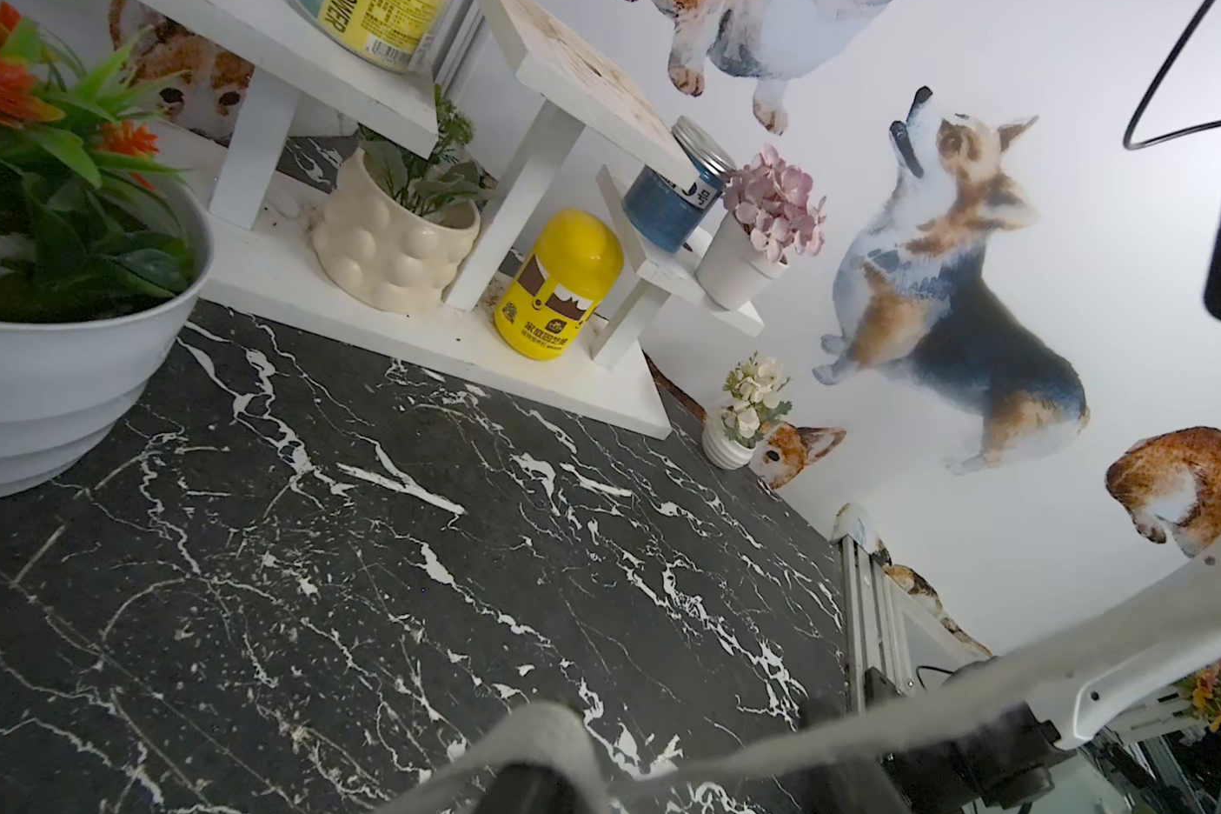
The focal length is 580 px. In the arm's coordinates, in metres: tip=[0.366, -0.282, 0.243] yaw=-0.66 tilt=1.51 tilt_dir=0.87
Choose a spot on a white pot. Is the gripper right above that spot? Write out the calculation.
White pot: at (16, 379)
Where the gripper would land: below the image
Error right in the image ~ -0.172 m
Error up in the image ~ 0.109 m
Image right, in the arm's axes = (cos(yaw), sin(yaw)) = (cos(-0.66), sin(-0.66)) = (0.790, -0.613)
Image up, in the arm's axes = (-sin(yaw), cos(yaw)) = (0.613, 0.790)
Move = error right * image right + error up * image up = -0.172 * (0.790, -0.613) + 0.109 * (0.613, 0.790) = (-0.069, 0.192) m
Goal = tip + move = (0.366, -0.282) + (-0.069, 0.192) = (0.297, -0.090) m
Distance to move = sqrt((-0.069)**2 + 0.192**2) = 0.204 m
Lined up (within 0.02 m)? 0.204 >= 0.02, so no
